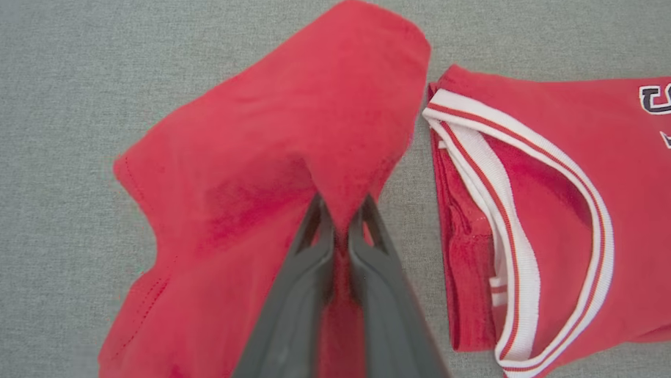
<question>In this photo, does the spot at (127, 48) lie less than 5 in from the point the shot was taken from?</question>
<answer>No.</answer>
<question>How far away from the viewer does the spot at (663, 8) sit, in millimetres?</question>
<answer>266 mm.</answer>
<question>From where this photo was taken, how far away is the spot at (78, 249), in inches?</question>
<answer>8.8 in.</answer>
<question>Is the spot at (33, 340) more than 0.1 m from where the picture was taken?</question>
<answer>Yes.</answer>
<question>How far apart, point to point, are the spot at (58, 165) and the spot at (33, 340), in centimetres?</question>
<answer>10.5 cm.</answer>
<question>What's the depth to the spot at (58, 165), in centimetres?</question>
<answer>23.6 cm.</answer>
